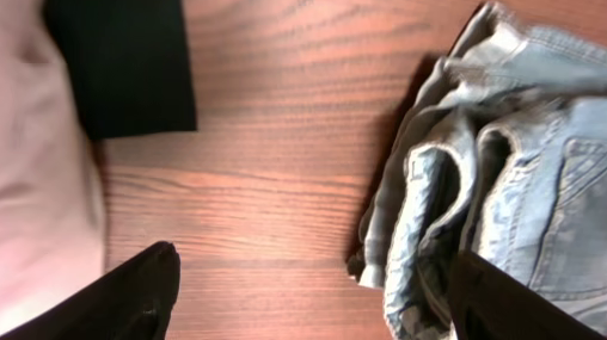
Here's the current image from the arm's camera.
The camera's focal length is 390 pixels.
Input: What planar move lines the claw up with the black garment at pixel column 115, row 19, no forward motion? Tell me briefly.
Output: Shift it 10.8 centimeters to the left and 3.3 centimeters up.
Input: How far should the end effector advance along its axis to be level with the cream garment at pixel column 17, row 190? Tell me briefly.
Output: 9.1 centimeters forward.
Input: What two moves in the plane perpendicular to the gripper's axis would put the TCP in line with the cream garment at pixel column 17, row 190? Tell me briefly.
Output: Go 15.3 centimeters to the left and 4.4 centimeters down.
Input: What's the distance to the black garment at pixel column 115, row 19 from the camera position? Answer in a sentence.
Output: The black garment at pixel column 115, row 19 sits about 20.7 centimeters away.
